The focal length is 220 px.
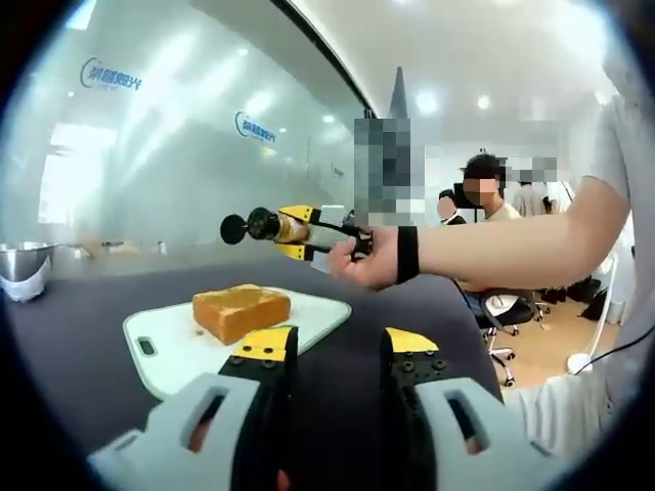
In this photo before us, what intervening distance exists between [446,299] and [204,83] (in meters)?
0.95

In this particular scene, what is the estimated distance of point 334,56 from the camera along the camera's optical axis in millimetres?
1393

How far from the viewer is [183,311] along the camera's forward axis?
9.19 inches

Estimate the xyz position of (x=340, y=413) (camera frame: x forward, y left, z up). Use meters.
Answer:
(0.106, -0.004, -0.115)

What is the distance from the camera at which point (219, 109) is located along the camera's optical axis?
61.0 cm

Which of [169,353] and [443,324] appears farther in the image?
[443,324]

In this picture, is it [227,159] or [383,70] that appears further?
[383,70]

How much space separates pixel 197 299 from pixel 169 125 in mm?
587

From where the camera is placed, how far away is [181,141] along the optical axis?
504 millimetres

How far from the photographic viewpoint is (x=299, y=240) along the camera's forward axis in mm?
322

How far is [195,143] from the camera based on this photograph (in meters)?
0.56

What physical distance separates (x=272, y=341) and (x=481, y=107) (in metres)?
2.79

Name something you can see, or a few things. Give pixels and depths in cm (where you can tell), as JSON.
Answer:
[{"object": "brown pepper jar", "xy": [262, 224], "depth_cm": 25.5}, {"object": "metal bowl", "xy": [23, 264]}, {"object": "dark table", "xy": [92, 307]}, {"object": "frosted glass wall", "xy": [184, 143]}, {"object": "swivel chair", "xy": [501, 317], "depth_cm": 76.4}, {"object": "white cutting board", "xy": [312, 320], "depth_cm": 26.0}]

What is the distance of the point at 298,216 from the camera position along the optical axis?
311 mm

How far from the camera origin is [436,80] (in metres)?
1.51

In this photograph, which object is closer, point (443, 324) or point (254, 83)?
point (443, 324)

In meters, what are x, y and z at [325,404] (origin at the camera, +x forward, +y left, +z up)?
(0.116, 0.006, -0.115)

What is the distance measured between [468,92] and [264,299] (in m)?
2.52
